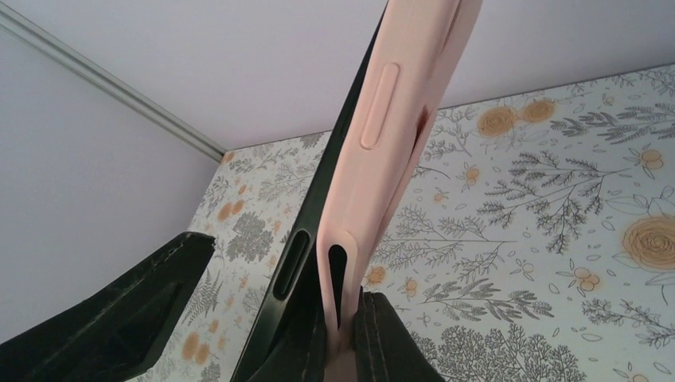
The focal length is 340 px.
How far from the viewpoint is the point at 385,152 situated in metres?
0.07

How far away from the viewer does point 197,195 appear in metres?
0.79

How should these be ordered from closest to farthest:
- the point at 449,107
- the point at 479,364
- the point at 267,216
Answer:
1. the point at 479,364
2. the point at 449,107
3. the point at 267,216

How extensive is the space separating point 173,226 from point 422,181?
59.0cm

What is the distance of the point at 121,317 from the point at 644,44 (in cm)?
40.4

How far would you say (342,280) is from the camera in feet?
0.25

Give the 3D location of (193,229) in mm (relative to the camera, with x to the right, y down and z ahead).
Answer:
(-299, 73, 703)

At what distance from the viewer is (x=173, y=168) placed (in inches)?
29.69

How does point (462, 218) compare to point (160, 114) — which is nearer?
point (462, 218)

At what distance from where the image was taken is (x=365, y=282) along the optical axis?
37.4cm

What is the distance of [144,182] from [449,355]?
67.4 centimetres

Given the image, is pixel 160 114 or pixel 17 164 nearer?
pixel 17 164

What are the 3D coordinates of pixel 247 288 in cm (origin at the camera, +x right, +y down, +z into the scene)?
(-13.5, 13.8, 50.0)

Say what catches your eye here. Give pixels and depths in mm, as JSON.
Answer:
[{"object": "pink case", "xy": [397, 119], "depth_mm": 68}]

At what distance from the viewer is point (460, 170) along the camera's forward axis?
36.7cm

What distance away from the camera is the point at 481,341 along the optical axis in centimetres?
27.6

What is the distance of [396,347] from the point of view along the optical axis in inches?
2.51

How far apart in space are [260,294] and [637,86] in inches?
18.60
